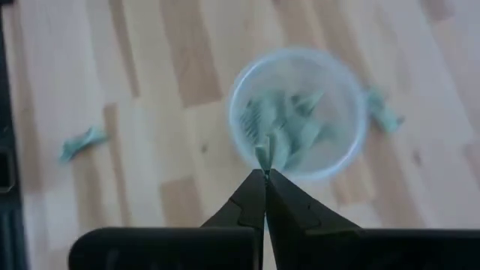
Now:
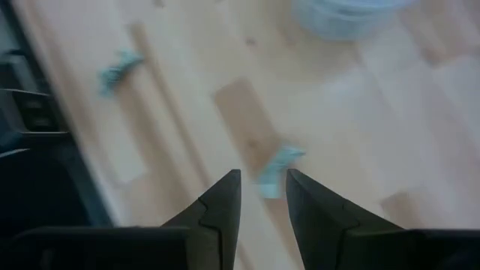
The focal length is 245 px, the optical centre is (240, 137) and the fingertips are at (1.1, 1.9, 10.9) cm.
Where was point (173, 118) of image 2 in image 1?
[119, 197]
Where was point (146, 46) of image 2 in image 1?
[114, 125]
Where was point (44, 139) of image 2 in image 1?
out of view
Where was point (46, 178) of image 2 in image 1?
out of view
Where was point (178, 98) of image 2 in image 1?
[129, 180]
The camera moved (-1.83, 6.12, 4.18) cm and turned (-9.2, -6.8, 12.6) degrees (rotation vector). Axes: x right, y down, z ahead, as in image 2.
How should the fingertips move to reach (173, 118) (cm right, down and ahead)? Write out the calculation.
In image 1: (119, 197)
Lens distortion: small
With the camera's turn undone = (119, 197) rotated by (9.2, 6.8, -12.6) degrees = (167, 175)
Shift in y = 175 − 118 = 57 px
Pixels from centre = 175 − 137 = 38 px
Depth = (focal length × move down − pixels from centre × move ahead) ÷ shift = (245 × 6.12 − 38 × 4.18) ÷ 57 = (1499.4 − 158.84) ÷ 57 = 1340.56 ÷ 57 = 23.5 cm
Right of the camera = (x − centre x) × depth ÷ focal length = (173 − 240) × 23.5 ÷ 245 = -6.4 cm
Down from the camera = (y − centre y) × depth ÷ focal length = (118 − 137) × 23.5 ÷ 245 = -1.8 cm
Offset = (right, down, depth) − fingertips = (-6.4, -1.8, 23.5) − (1.1, 1.9, 10.9) = (-7.5, -3.7, 12.6) cm
Between the fingers? no
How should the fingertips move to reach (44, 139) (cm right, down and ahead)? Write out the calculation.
In image 1: out of view, so can't triangulate
Estimated depth ≈ 21.7 cm
Right of the camera ≈ -17.6 cm
Down from the camera ≈ 0.2 cm
Offset = (right, down, depth) − fingertips = (-17.6, 0.2, 21.7) − (1.1, 1.9, 10.9) = (-18.7, -1.7, 10.8) cm
Between the fingers? no
